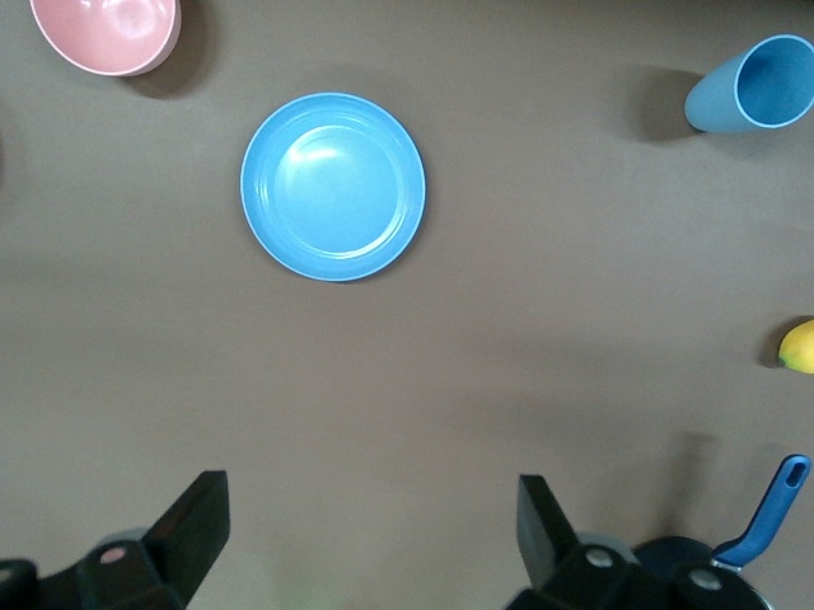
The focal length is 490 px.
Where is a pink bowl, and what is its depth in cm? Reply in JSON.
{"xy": [106, 33], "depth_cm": 50.5}
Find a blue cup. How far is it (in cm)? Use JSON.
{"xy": [751, 84], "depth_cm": 51.0}
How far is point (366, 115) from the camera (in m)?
0.526
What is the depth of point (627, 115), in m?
0.540
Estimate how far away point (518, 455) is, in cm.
62.0
